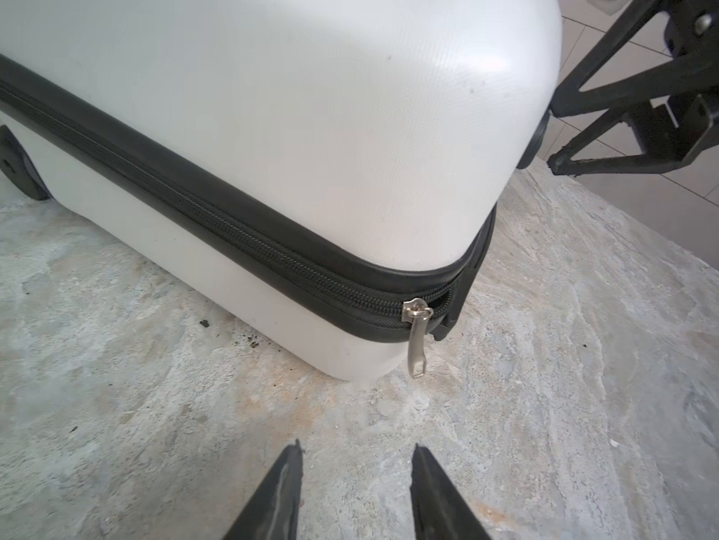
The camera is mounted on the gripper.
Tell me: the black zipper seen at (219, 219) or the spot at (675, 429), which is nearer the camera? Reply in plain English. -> Weighing the black zipper seen at (219, 219) against the spot at (675, 429) for camera distance, the nearer is the black zipper seen at (219, 219).
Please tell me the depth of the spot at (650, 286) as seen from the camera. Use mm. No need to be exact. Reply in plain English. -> From where the picture was taken, the spot at (650, 286) is about 388 mm away.
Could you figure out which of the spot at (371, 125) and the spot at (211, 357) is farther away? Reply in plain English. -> Of the pair the spot at (371, 125) and the spot at (211, 357), the one farther out is the spot at (211, 357).
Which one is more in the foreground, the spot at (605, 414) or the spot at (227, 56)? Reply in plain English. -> Between the spot at (227, 56) and the spot at (605, 414), the nearer to the camera turns out to be the spot at (227, 56).
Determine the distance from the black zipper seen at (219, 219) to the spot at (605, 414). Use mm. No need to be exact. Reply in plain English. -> Going straight from the black zipper seen at (219, 219) to the spot at (605, 414) covers 333 mm.
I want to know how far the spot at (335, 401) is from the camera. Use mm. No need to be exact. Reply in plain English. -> The spot at (335, 401) sits 212 mm from the camera.
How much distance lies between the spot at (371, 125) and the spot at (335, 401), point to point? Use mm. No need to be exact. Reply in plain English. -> The distance from the spot at (371, 125) to the spot at (335, 401) is 177 mm.
